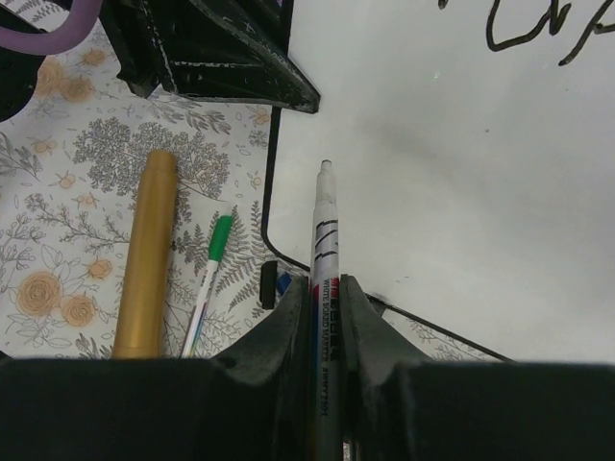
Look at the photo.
Answer this for the image: the marker at (323, 226) closer to the camera than the spot at (532, 295)? Answer yes or no. Yes.
Answer this for the image: the spot at (412, 207) closer to the camera than the spot at (169, 140)? Answer yes or no. Yes.
Answer this for the image: the spot at (465, 162) closer to the camera than the spot at (106, 75)? Answer yes or no. Yes.
Answer this for the image: the spot at (502, 89) closer to the camera than the spot at (411, 348)? Answer yes or no. No.
What's the distance between the marker at (323, 226) and the spot at (465, 162) (centimeters)? Roughly is fine. Reply in plain English. A string stretched from the marker at (323, 226) to the spot at (465, 162) would measure 10 cm.
Please estimate how far the spot at (169, 140) lies from the spot at (412, 207). Use centimeters. Roughly is fine. Reply in plain English. The estimated distance from the spot at (412, 207) to the spot at (169, 140) is 26 cm.
